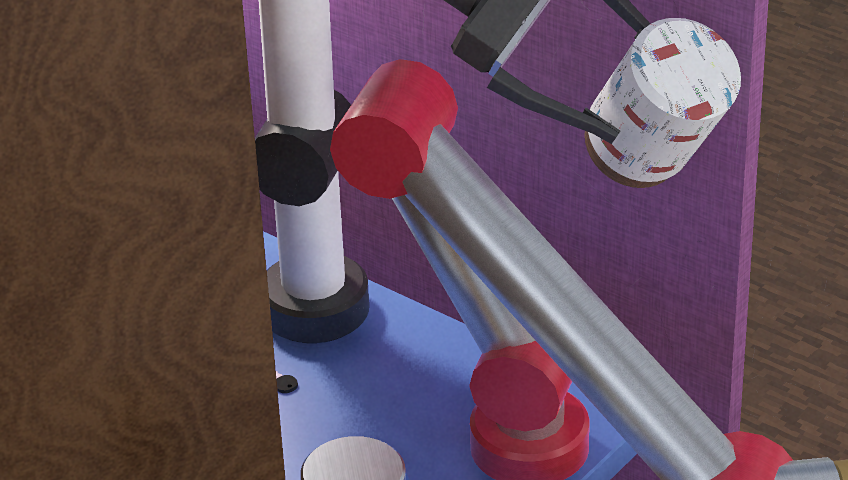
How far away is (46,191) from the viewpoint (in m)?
1.40

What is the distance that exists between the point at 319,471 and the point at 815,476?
358 millimetres

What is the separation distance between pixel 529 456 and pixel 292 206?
0.30 meters

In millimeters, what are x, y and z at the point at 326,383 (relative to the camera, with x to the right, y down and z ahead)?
(-82, 121, 1931)

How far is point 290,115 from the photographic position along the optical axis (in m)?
1.86

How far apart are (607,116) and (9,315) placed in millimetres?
536

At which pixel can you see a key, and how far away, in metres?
(286, 383), 1.927 metres

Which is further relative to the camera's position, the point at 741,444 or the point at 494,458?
the point at 494,458

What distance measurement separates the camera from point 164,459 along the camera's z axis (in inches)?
61.33

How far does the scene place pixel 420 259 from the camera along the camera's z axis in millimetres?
2155

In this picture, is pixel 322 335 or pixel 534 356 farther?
pixel 322 335

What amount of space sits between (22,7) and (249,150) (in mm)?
192

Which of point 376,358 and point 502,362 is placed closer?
point 502,362

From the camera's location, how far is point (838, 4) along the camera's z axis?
12.716ft

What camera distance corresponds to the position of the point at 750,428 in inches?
118.69

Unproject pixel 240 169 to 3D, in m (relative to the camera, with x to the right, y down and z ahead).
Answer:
(-0.116, -0.045, 1.455)

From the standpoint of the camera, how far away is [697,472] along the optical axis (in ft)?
5.30

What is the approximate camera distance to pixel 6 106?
135.3 cm
